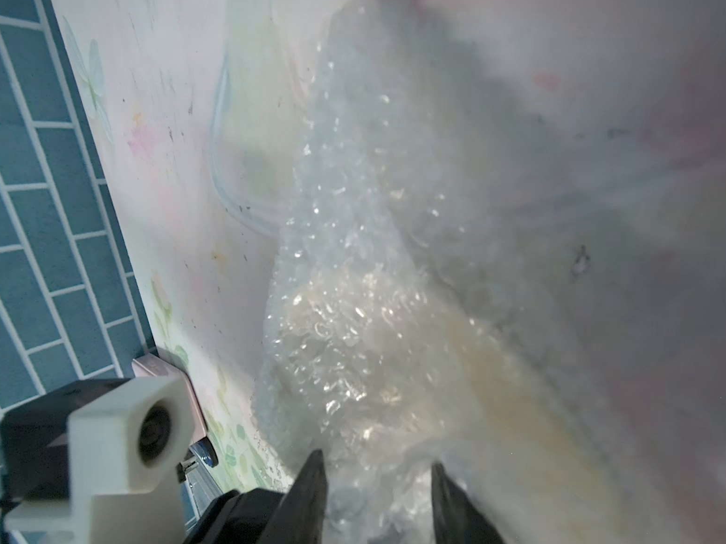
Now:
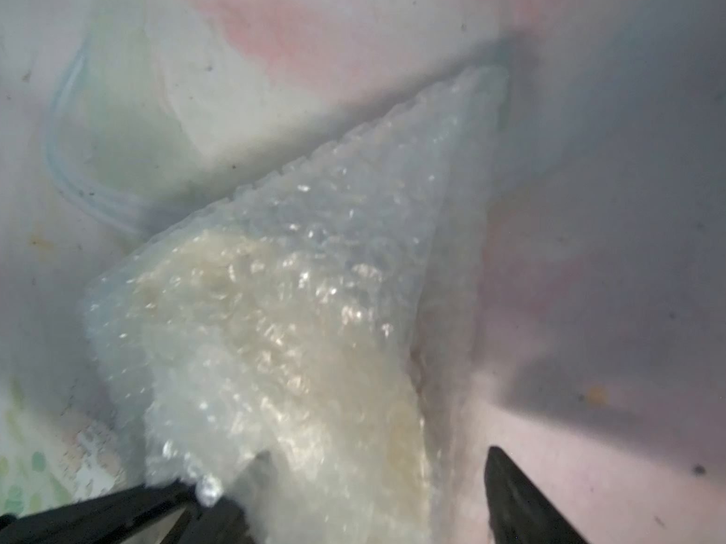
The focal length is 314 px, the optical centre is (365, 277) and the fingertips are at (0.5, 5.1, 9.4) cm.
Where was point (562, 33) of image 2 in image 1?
out of view
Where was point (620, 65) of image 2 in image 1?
out of view
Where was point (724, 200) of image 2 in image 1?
out of view
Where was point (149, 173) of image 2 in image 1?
[290, 178]
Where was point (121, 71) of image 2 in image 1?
[256, 75]
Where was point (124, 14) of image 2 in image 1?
[252, 10]
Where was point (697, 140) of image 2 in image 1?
out of view
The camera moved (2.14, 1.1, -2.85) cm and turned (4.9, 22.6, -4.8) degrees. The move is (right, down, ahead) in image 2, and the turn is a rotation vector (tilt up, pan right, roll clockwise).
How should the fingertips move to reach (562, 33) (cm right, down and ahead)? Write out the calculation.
Same point in image 1: out of view, so can't triangulate
Depth by eye ≈ 8.7 cm
Right of the camera ≈ 5.4 cm
Down from the camera ≈ -6.3 cm
Offset = (right, down, depth) - fingertips = (5.4, -6.3, 8.7) - (0.5, 5.1, 9.4) = (4.9, -11.4, -0.7) cm
Between the fingers? no
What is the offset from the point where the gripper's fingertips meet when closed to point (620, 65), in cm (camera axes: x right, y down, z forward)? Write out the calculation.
Same point in image 1: out of view, so can't triangulate
Depth by eye ≈ 8.3 cm
Right of the camera ≈ 6.8 cm
Down from the camera ≈ -5.3 cm
Offset = (right, down, depth) - fingertips = (6.8, -5.3, 8.3) - (0.5, 5.1, 9.4) = (6.3, -10.4, -1.1) cm
Between the fingers? no
